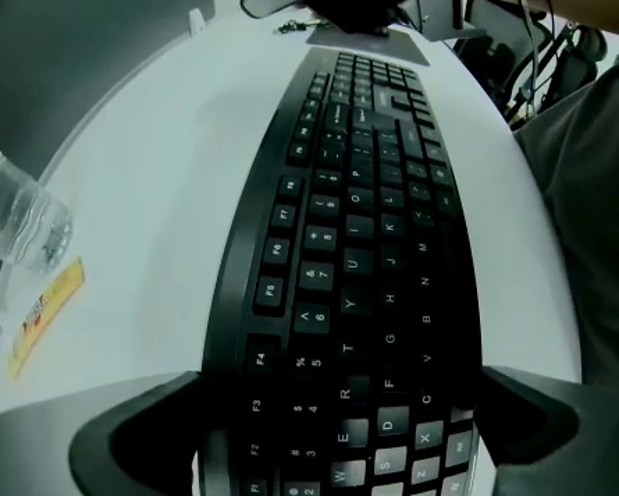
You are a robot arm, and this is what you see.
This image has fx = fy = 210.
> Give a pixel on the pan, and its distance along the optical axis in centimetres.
I can't tell, because I don't see any pan.
> From the camera, how far is the keyboard at x=349, y=269, in centimetres? Round it.
11 centimetres.
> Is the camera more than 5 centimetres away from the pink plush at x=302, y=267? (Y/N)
I don't see a pink plush.
